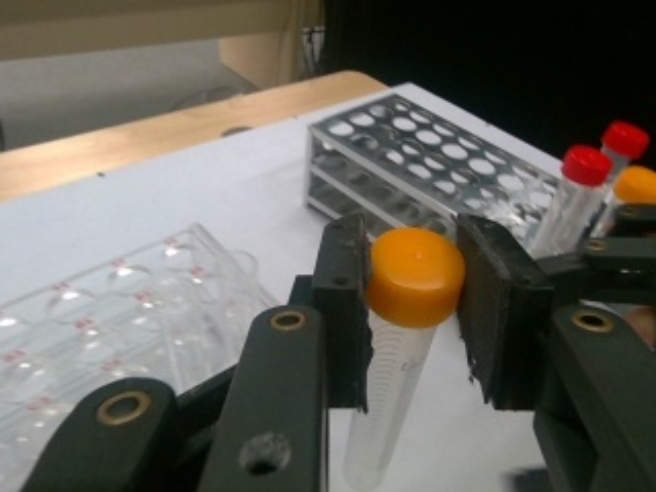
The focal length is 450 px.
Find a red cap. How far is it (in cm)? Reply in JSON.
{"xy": [626, 138], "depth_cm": 23.8}
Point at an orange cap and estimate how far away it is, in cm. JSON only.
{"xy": [640, 187], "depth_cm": 21.5}
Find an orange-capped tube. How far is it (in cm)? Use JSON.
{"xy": [417, 263], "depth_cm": 9.0}
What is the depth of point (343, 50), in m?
1.413
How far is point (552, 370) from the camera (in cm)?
7.2
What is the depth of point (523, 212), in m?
0.275
